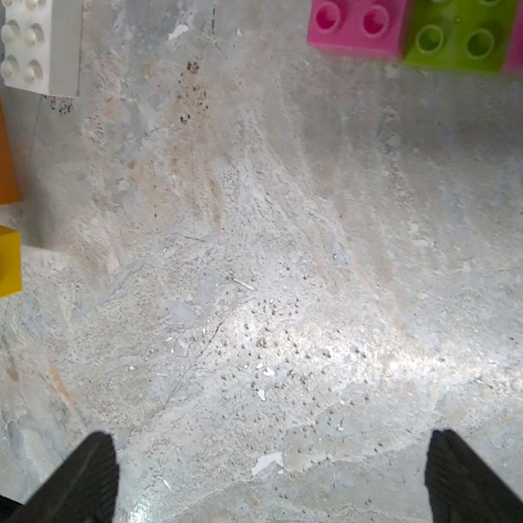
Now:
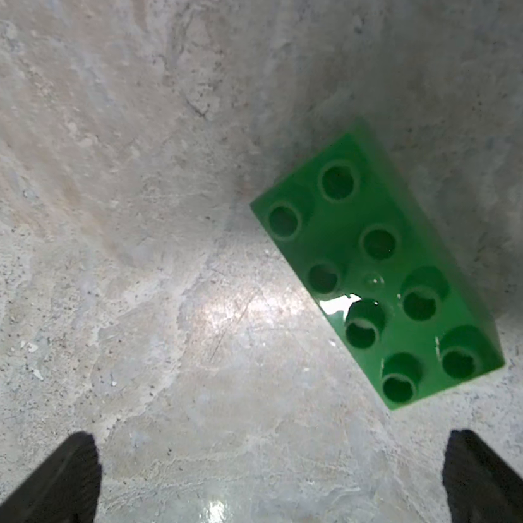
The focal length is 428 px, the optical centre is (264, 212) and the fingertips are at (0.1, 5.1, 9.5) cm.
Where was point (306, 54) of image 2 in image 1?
out of view
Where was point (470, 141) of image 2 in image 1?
out of view
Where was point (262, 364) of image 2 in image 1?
[505, 464]
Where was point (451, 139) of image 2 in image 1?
out of view
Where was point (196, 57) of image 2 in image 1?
out of view
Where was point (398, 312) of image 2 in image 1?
out of view
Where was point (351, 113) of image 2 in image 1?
out of view
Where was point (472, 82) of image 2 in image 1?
out of view
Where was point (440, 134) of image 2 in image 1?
out of view
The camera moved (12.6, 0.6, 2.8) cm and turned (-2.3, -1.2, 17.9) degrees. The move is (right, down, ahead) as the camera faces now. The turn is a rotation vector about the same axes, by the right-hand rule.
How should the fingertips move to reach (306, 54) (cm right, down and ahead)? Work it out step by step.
Match in image 1: out of view, so can't triangulate
Depth by eye ≈ 11.4 cm
Right of the camera ≈ 1.1 cm
Down from the camera ≈ -3.9 cm
From the fingertips = (right, down, depth) - fingertips = (1.1, -3.9, 11.4) - (0.1, 5.1, 9.5) = (1.0, -9.0, 1.9) cm
Between the fingers? no
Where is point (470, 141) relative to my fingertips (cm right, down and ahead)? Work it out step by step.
Match in image 1: out of view, so can't triangulate
Depth by eye ≈ 10.8 cm
Right of the camera = (x - centre x) × depth / focal length = (470 - 264) × 10.8 / 428 = 5.2 cm
Down from the camera = (y - centre y) × depth / focal length = (141 - 212) × 10.8 / 428 = -1.8 cm
From the fingertips = (right, down, depth) - fingertips = (5.2, -1.8, 10.8) - (0.1, 5.1, 9.5) = (5.1, -6.9, 1.3) cm
Between the fingers? no
